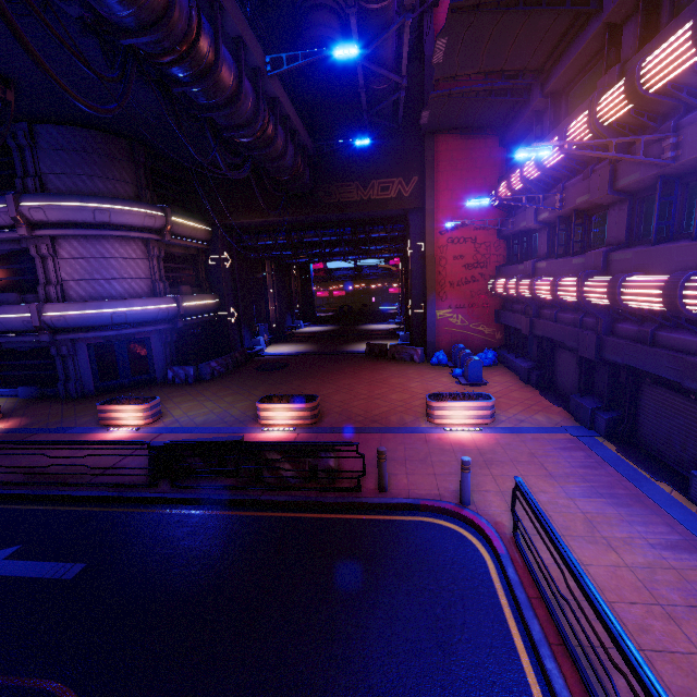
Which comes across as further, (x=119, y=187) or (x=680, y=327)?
(x=119, y=187)

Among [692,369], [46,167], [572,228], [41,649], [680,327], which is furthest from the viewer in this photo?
[46,167]

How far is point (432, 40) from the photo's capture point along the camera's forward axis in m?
17.9

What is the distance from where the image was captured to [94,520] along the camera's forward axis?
26.5 ft

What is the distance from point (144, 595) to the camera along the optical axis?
5.99 metres

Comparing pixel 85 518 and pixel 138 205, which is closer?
pixel 85 518

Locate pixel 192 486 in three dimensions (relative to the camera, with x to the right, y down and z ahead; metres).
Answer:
(-3.94, 3.48, 8.80)

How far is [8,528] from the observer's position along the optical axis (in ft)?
26.0

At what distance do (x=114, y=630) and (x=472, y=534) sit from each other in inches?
250

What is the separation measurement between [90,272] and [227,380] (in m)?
8.16

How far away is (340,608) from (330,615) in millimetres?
195

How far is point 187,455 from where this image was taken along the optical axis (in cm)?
866

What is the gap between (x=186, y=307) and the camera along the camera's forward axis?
20078 millimetres

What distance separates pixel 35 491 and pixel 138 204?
13.5 m

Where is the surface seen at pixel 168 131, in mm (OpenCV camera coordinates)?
(-8857, -10676, 17125)

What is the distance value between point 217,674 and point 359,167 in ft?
75.3

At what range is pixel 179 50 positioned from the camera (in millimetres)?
8367

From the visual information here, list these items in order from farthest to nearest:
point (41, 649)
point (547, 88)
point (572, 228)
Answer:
point (547, 88) > point (572, 228) > point (41, 649)

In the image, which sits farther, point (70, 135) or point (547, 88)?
point (70, 135)

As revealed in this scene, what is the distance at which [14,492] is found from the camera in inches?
356

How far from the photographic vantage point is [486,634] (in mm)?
5039

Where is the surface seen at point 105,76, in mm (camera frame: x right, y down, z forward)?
(-5571, -6219, 7977)

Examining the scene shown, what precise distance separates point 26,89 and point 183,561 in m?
17.8
